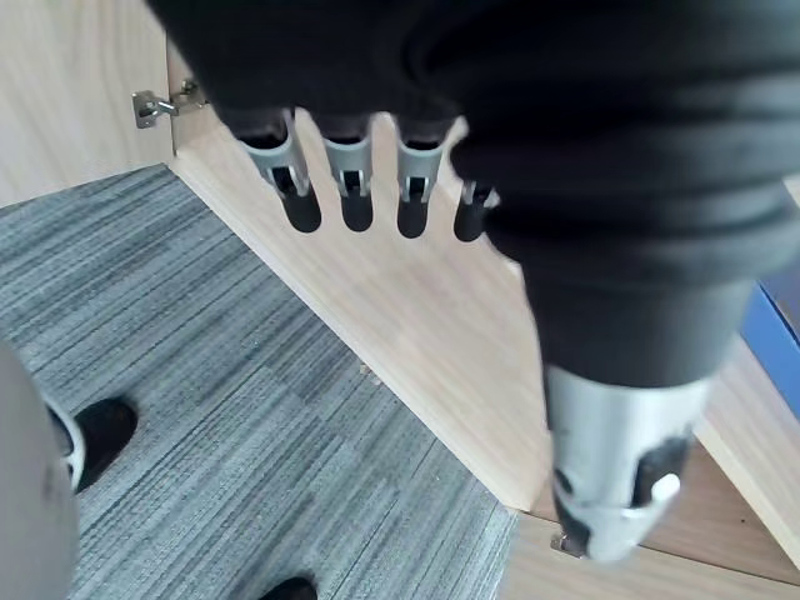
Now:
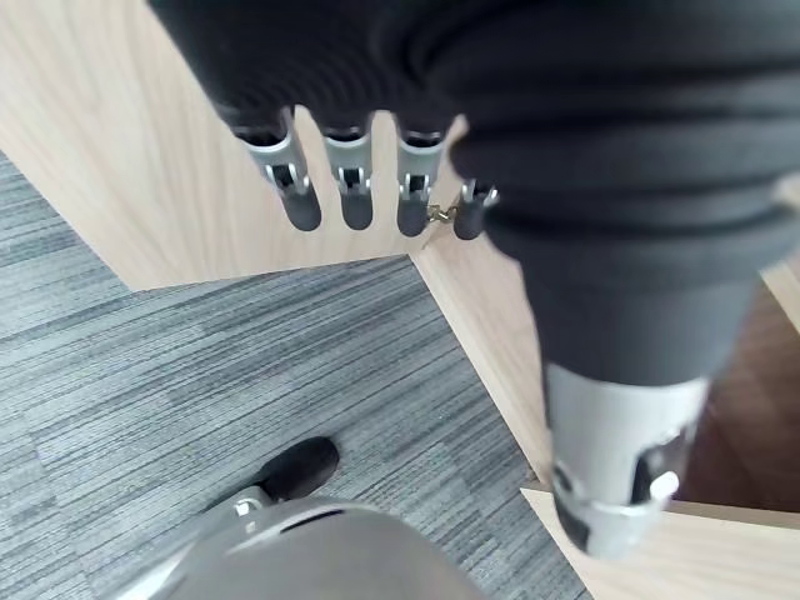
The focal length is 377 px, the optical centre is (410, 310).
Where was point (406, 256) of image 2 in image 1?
[166, 170]
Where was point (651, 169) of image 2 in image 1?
on the gripper
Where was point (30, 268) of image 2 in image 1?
out of view
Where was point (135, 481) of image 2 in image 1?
out of view
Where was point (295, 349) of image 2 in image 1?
[36, 312]
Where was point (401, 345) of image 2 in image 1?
[188, 277]
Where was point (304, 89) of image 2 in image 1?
on the gripper
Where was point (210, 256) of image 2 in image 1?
out of view
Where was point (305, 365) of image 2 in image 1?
[57, 328]
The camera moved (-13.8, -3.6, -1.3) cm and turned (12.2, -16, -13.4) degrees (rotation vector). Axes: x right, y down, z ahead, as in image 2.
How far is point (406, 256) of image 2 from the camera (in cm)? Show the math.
Same point in image 1: (166, 170)
Lens distortion: small
Corrected for the turn = (166, 170) rotated by (-12.2, 16, 13.4) degrees = (327, 234)
Parallax in x = 327 - 406 = -79 px
Pixels from centre = 327 - 410 = -83 px
Depth = (focal length × move right - pixels from centre × move ahead) / parallax = (377 × (-13.8) - (-83) × (-1.3)) / (-79) = (-5202.6 - 107.9) / (-79) = -5310.5 / (-79) = 67.2 cm
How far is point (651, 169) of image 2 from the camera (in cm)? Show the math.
Same point in image 1: it moves with the camera, so can't triangulate
Estimated depth ≈ 4.1 cm
